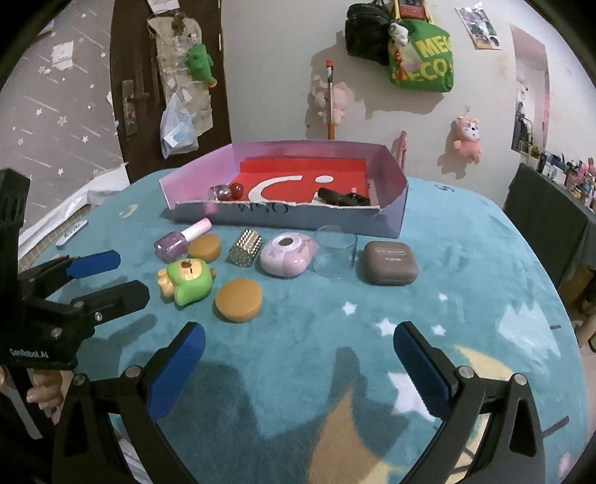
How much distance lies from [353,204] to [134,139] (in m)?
0.971

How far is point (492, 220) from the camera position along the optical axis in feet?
0.922

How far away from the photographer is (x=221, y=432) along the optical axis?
0.102 metres

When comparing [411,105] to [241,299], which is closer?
[241,299]

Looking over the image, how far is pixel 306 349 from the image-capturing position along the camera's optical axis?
149 mm

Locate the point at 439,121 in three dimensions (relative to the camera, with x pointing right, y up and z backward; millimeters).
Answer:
(747, 728, -879)

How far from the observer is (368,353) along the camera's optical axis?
0.142 metres

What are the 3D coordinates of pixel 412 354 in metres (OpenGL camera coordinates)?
(0.051, -0.044, -0.088)

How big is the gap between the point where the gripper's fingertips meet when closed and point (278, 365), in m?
0.039

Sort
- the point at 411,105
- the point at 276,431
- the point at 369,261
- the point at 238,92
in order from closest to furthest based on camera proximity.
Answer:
the point at 276,431
the point at 369,261
the point at 411,105
the point at 238,92

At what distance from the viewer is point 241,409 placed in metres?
0.115

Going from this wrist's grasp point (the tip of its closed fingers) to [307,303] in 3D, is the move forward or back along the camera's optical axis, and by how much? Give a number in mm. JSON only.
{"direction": "forward", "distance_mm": 52}

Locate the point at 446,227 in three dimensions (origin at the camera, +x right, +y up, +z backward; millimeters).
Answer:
(202, 42, -264)

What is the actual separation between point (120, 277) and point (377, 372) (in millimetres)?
286

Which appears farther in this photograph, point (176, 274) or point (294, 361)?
point (176, 274)

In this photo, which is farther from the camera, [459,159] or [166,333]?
[459,159]

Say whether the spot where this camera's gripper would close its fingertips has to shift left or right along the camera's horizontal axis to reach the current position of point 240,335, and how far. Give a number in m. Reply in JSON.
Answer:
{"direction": "left", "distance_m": 0.044}

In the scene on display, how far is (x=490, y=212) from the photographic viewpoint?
1.003 feet

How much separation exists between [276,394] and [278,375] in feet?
0.044

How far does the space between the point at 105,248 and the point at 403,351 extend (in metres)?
0.407

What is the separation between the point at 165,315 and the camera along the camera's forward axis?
0.174 meters

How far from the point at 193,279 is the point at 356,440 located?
163 mm

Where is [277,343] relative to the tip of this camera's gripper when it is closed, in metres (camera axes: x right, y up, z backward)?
(-0.016, -0.024, -0.024)

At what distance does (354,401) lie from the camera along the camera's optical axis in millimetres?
116

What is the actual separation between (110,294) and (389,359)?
18.1cm

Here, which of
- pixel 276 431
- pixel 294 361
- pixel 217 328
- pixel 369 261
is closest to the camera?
pixel 276 431

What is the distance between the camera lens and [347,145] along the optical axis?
0.385 meters
